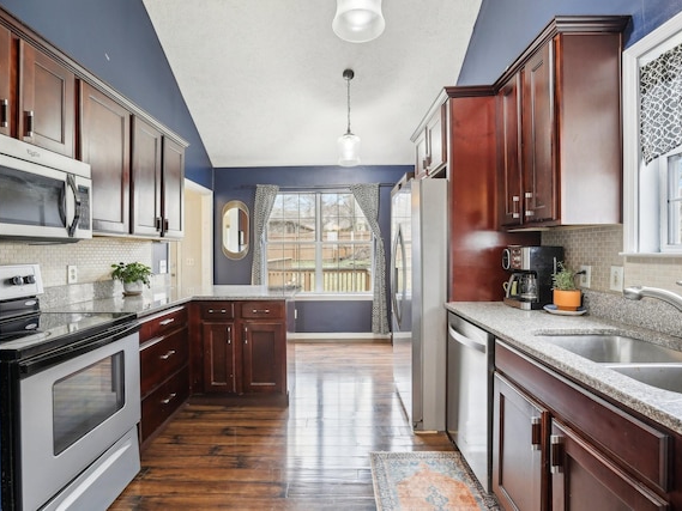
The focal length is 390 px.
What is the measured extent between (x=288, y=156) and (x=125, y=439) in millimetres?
3870

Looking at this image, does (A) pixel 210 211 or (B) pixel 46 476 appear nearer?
(B) pixel 46 476

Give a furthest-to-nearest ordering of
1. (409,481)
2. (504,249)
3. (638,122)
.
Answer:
(504,249)
(409,481)
(638,122)

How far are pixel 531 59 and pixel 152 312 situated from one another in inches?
102

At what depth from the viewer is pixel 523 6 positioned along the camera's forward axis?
107 inches

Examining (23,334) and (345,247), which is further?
(345,247)

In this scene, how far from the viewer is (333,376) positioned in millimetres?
3755

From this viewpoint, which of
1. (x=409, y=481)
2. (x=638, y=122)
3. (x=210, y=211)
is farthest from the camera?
(x=210, y=211)

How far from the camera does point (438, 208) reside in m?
2.53

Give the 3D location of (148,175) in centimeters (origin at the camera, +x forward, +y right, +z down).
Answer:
(281, -141, -59)

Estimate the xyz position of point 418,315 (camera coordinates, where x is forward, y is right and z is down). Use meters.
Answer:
(2.57, 0.51, 0.39)

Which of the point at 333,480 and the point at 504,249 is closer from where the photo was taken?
the point at 333,480

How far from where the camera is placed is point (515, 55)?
282 cm

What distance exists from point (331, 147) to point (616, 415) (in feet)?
14.5

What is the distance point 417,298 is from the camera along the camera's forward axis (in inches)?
101

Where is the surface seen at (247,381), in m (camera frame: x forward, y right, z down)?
(3.03, -0.73, 0.99)

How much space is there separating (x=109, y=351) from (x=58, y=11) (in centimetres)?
215

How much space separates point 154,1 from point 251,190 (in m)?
2.39

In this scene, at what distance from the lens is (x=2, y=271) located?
1.61 m

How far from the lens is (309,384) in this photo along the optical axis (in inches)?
139

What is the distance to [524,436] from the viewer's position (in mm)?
1519

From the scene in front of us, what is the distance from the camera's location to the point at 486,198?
8.25ft

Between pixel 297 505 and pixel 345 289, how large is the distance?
3673mm
